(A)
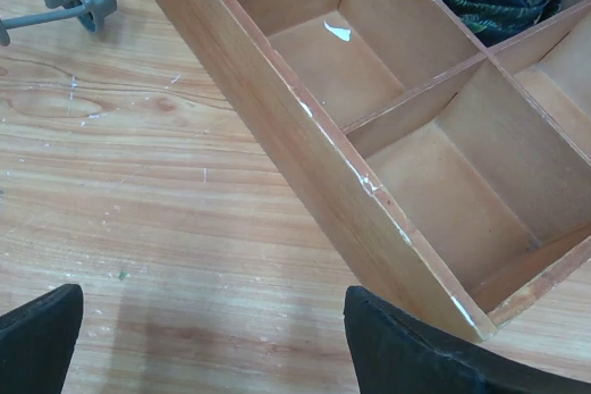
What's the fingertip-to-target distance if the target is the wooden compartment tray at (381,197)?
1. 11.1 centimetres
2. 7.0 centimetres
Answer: 2. 7.0 centimetres
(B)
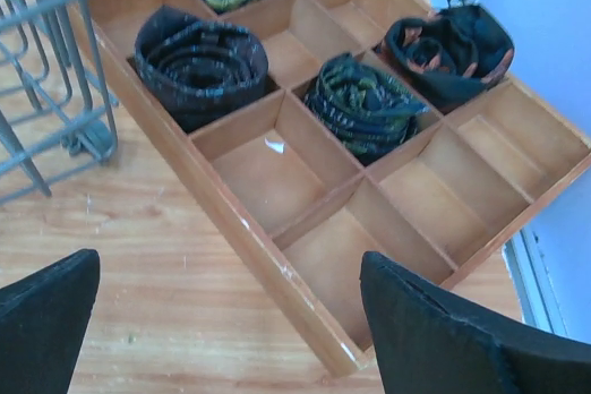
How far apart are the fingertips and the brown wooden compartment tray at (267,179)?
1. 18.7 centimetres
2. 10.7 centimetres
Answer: 1. 18.7 centimetres
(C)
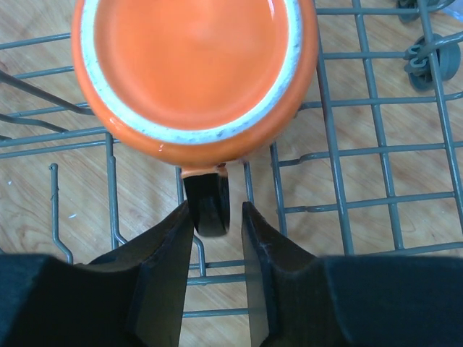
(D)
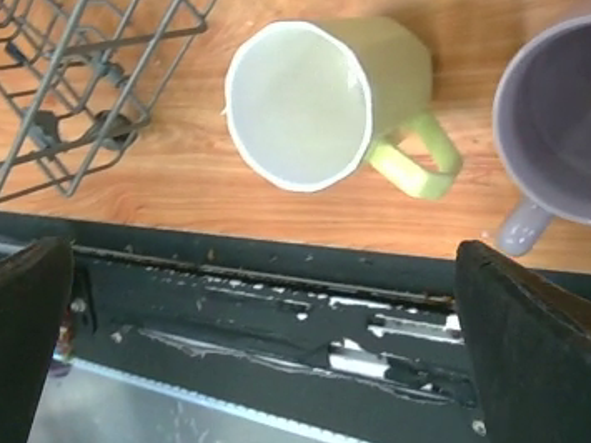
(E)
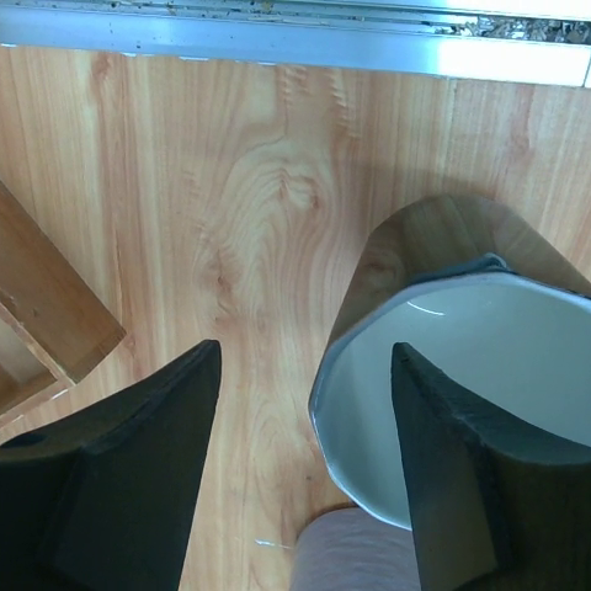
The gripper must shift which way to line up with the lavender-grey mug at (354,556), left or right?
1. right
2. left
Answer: 1. right
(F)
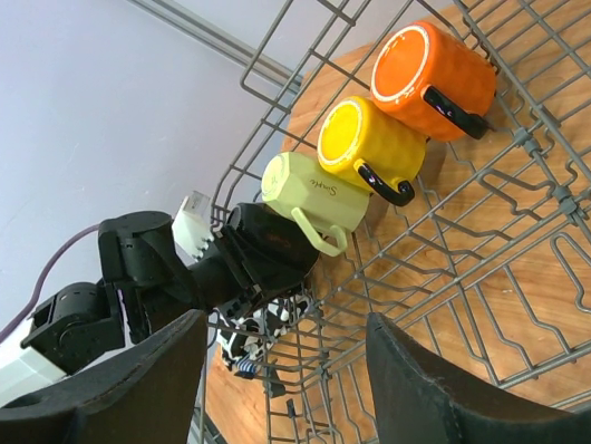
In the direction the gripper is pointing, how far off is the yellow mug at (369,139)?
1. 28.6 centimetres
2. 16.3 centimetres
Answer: 1. 28.6 centimetres
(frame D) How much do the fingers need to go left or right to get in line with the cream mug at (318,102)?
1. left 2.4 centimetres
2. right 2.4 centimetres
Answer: 2. right 2.4 centimetres
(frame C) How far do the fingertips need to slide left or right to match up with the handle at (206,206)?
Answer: Left 0.2 centimetres.
